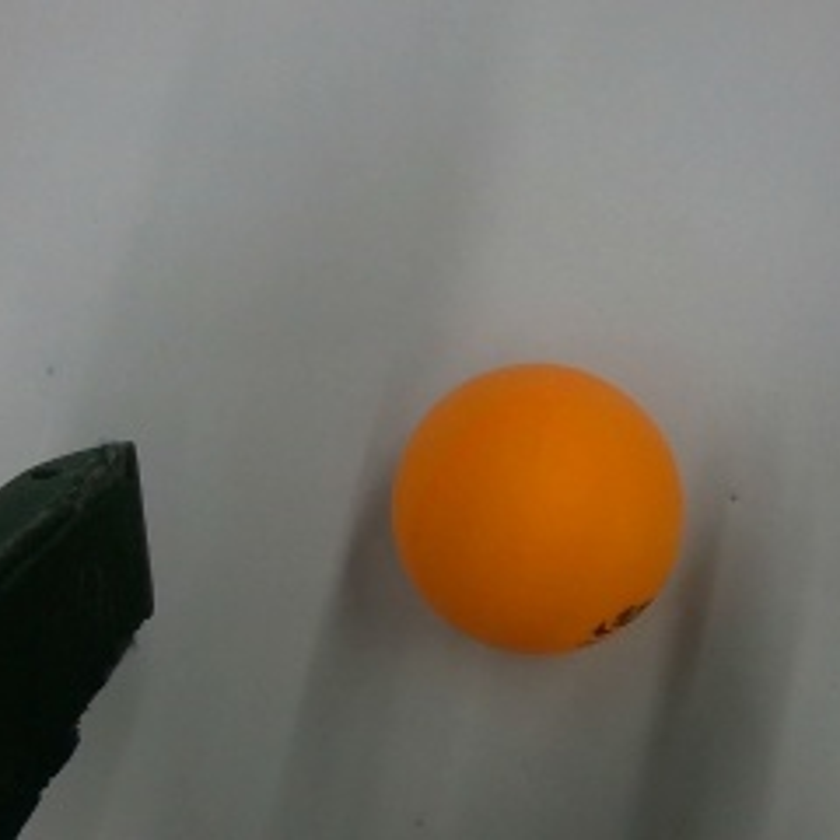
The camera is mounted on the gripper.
Input: What is the depth value of the orange ball?
Output: 95 millimetres.
Input: Can I get the width of the orange ball?
Output: 39 millimetres.
